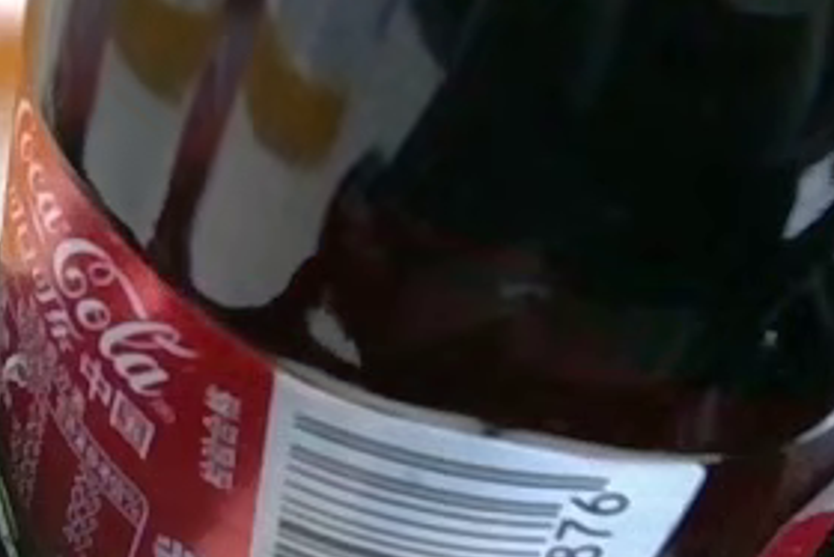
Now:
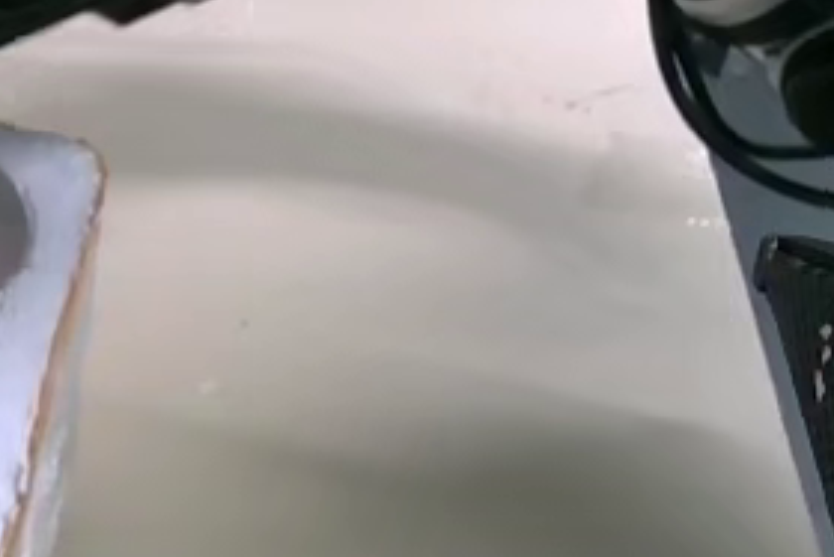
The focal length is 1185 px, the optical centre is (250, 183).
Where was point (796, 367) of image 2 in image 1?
on the gripper
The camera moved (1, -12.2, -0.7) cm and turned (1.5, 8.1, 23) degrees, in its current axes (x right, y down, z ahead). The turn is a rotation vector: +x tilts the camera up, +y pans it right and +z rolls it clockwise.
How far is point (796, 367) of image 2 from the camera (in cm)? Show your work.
Same point in image 1: it moves with the camera, so can't triangulate
Estimated depth ≈ 9.6 cm
